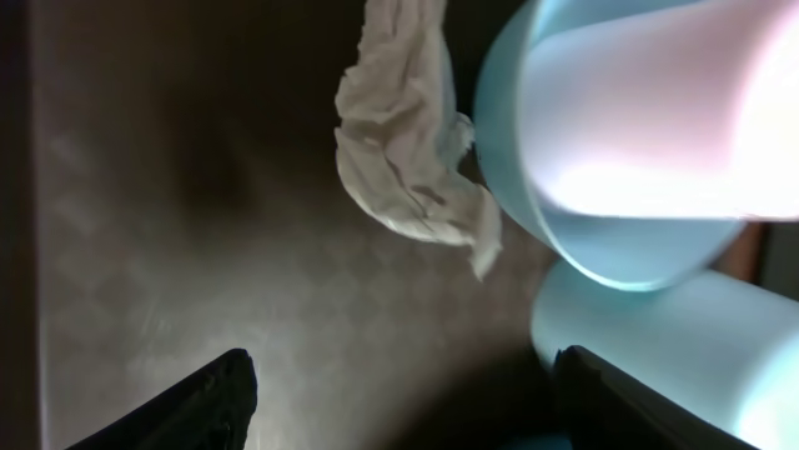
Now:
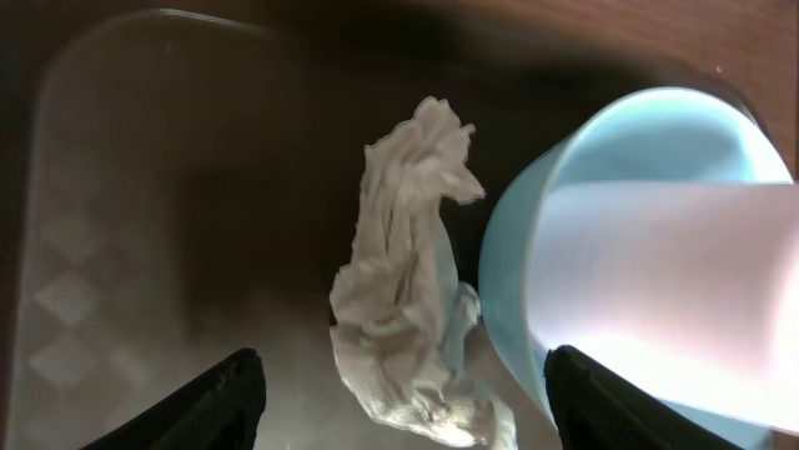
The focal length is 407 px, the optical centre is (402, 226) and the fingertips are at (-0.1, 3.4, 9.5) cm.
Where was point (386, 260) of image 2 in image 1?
[394, 42]
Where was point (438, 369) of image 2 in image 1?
[435, 160]
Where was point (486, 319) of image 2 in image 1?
[479, 148]
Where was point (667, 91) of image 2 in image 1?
out of view
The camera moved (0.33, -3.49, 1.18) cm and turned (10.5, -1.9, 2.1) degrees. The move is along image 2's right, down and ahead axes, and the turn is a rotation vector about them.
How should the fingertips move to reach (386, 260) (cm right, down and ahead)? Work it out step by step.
Match in image 1: (394, 42)
Lens distortion: small
Corrected for the turn = (394, 42) rotated by (-10.5, 1.9, -2.1) degrees = (403, 126)
Shift in y = 126 − 260 = -134 px
Pixels from centre = 126 − 226 = -100 px
Depth = (focal length × move down − pixels from centre × move ahead) ÷ shift = (407 × (-3.49) − (-100) × 1.18) ÷ (-134) = (-1420.43 − (-118)) ÷ (-134) = -1302.43 ÷ (-134) = 9.7 cm
Right of the camera = (x − centre x) × depth ÷ focal length = (386 − 402) × 9.7 ÷ 407 = -0.4 cm
Down from the camera = (y − centre y) × depth ÷ focal length = (260 − 226) × 9.7 ÷ 407 = 0.8 cm
Offset = (right, down, depth) − fingertips = (-0.4, 0.8, 9.7) − (-0.1, 3.4, 9.5) = (-0.3, -2.6, 0.2) cm
Is that point where the fingertips would close? no
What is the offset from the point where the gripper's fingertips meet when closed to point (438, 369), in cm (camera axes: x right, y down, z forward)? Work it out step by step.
Match in image 1: (435, 160)
Lens distortion: small
Corrected for the turn = (435, 160) rotated by (-10.5, 1.9, -2.1) degrees = (447, 234)
Shift in y = 234 − 369 = -135 px
Pixels from centre = 234 − 226 = 8 px
Depth = (focal length × move down − pixels from centre × move ahead) ÷ shift = (407 × (-3.49) − 8 × 1.18) ÷ (-135) = (-1420.43 − 9.44) ÷ (-135) = -1429.87 ÷ (-135) = 10.6 cm
Right of the camera = (x − centre x) × depth ÷ focal length = (438 − 402) × 10.6 ÷ 407 = 0.9 cm
Down from the camera = (y − centre y) × depth ÷ focal length = (369 − 226) × 10.6 ÷ 407 = 3.7 cm
Offset = (right, down, depth) − fingertips = (0.9, 3.7, 10.6) − (-0.1, 3.4, 9.5) = (1.0, 0.3, 1.1) cm
Is that point where the fingertips would close? maybe
